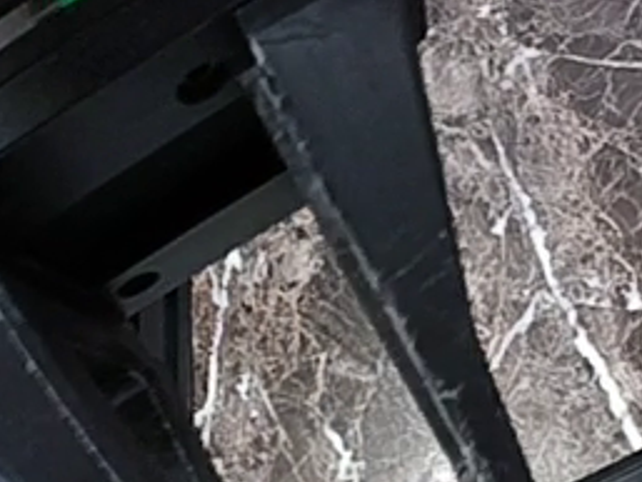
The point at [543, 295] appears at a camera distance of 0.33 metres.
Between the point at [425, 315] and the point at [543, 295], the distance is 0.25 metres.
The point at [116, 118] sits 0.10 metres from the camera.
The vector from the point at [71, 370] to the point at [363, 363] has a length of 0.27 metres.
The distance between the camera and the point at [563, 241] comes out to 0.34 metres.
